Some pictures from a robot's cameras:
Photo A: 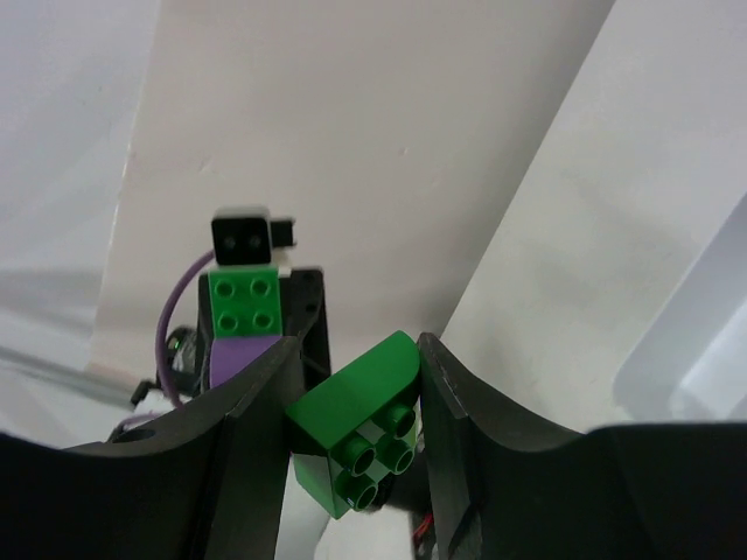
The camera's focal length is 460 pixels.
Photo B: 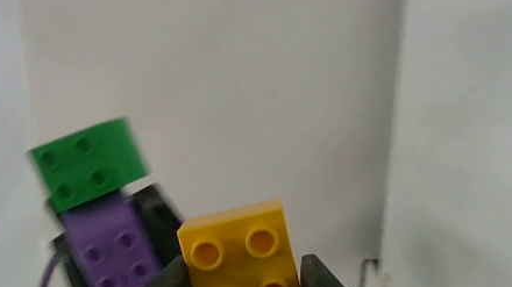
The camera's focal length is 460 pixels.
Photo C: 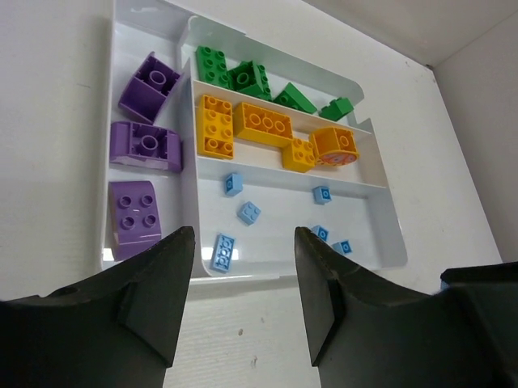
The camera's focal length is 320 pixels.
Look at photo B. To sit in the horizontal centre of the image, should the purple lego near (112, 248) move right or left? right
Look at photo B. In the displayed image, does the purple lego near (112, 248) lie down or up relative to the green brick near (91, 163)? down
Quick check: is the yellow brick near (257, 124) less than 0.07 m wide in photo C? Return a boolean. true
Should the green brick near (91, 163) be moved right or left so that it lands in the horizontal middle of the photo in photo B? right
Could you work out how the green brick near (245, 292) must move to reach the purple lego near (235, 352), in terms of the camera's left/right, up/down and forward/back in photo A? 0.004 m left / 0.028 m down / 0.003 m back
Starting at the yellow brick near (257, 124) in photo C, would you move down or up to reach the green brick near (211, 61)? up
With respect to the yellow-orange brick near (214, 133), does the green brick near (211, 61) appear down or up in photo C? up
